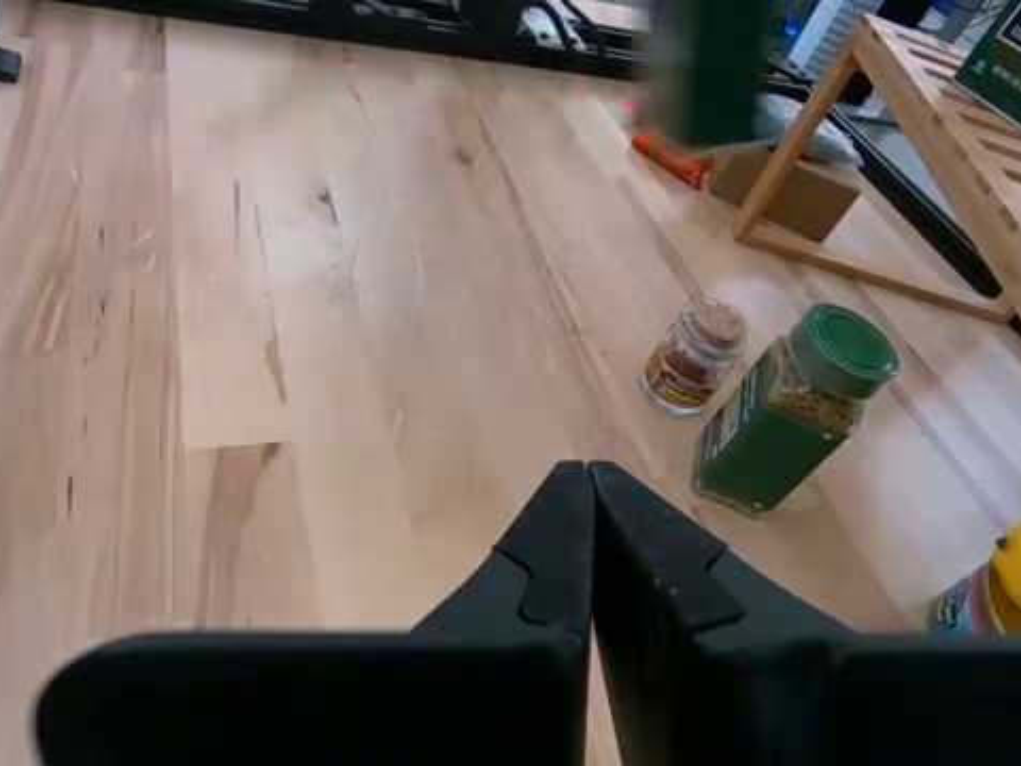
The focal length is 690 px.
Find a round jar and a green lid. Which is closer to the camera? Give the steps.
Round jar: at (696, 352), depth ≈ 35.9 cm
Green lid: at (839, 343), depth ≈ 28.8 cm
Comparison: 28.8 < 35.9
Closer to the camera: green lid
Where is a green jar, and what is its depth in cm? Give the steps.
Pixel: (788, 418)
Edge pixels: (721, 501), (867, 319)
Apparent size = √((867 - 721)² + (501 - 319)²) = 233 px
Physical size ≈ 11.1 cm
Distance = focal length × physical size / apparent size = 690 × 11.1 / 233 = 32.9 cm
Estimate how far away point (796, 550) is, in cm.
34.8
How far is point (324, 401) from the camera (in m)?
0.323
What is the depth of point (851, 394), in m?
0.287
